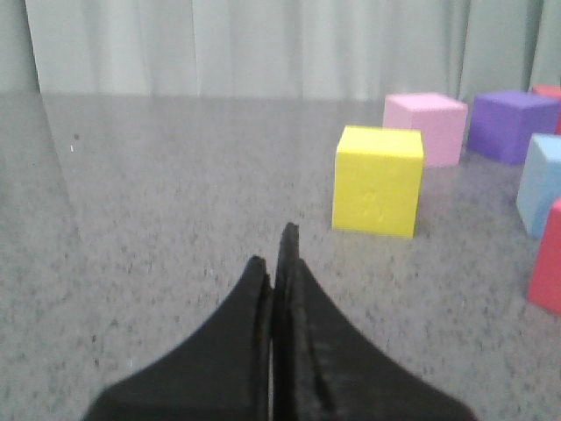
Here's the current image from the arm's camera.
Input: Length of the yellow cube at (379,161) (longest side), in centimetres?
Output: 8.5 cm
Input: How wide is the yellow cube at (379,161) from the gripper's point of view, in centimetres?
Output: 5.9 cm
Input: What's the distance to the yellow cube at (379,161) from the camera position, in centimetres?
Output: 30.1 cm
